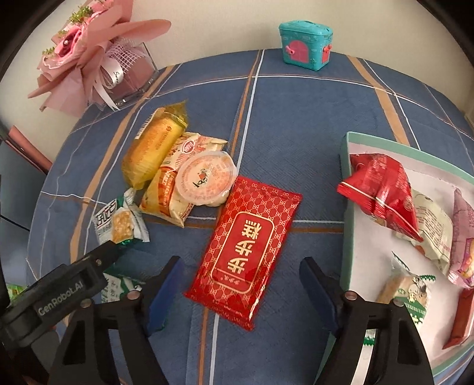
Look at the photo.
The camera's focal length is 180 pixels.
[request] is the red snack packet at [237, 265] over 5 inches wide
[reply] No.
